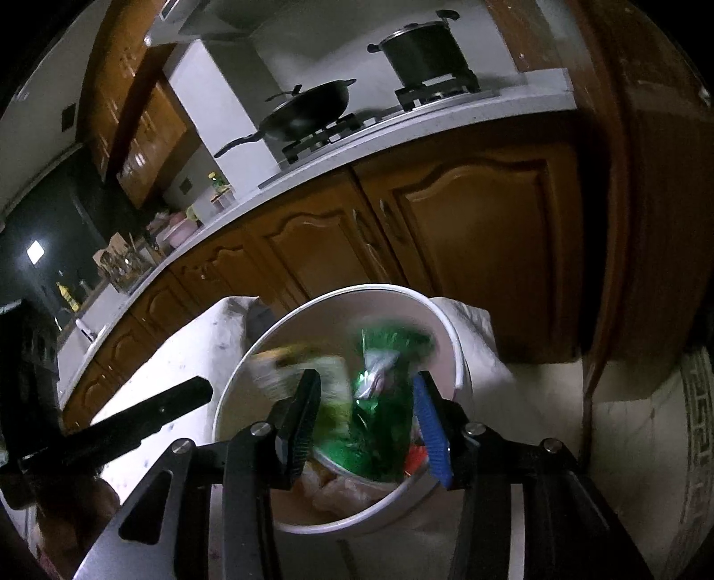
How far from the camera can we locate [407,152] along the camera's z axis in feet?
1.528

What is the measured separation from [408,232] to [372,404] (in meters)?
0.507

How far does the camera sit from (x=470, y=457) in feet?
0.234

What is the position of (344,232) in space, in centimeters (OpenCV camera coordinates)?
(-4.5, -18.5, 67.0)

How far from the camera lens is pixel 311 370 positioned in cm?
12.1

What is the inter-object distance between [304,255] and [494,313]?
564 mm

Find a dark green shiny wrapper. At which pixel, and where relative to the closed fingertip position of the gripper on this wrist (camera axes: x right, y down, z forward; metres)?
(379,423), offset (0.009, 0.034, 0.025)

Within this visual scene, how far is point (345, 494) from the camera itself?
19.1 centimetres

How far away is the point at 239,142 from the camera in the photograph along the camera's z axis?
748 millimetres

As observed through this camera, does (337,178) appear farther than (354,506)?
Yes

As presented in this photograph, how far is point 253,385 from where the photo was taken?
239mm

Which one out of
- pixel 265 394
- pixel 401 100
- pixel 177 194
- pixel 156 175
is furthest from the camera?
pixel 177 194

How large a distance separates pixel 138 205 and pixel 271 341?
7.256 feet

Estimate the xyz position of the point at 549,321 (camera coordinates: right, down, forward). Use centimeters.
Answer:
(49.7, 3.9, 60.9)

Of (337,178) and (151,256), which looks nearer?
(337,178)

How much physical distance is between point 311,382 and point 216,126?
4.110ft

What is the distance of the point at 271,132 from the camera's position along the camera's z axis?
73.1 cm

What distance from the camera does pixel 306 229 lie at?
0.711 m
